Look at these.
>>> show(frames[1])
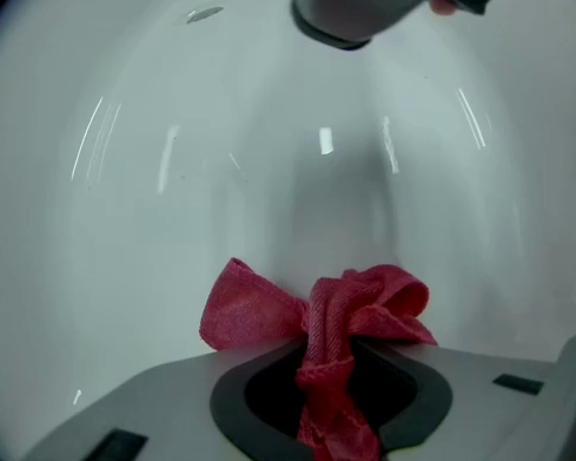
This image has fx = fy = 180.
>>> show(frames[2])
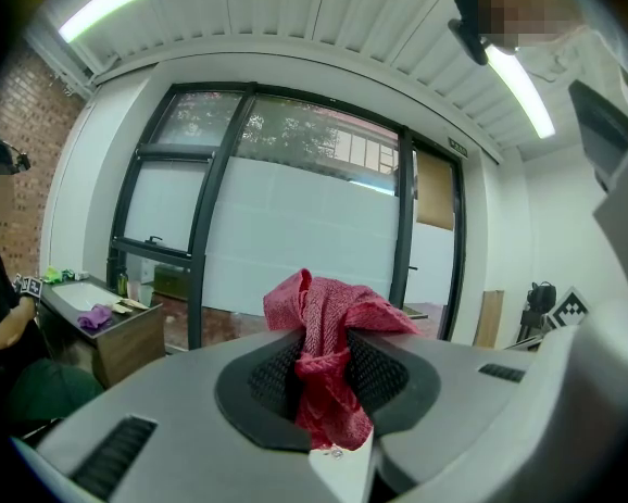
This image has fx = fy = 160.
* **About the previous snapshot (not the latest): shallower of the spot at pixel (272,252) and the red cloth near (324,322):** the red cloth near (324,322)
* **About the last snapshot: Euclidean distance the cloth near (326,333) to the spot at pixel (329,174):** 1394 millimeters
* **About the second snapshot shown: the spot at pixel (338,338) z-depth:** 85 millimeters
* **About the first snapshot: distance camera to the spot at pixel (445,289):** 88 millimeters
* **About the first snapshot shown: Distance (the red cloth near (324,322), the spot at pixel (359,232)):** 62 millimeters
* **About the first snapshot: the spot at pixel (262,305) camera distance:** 108 millimeters
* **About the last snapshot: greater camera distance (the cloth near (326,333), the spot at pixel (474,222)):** the spot at pixel (474,222)
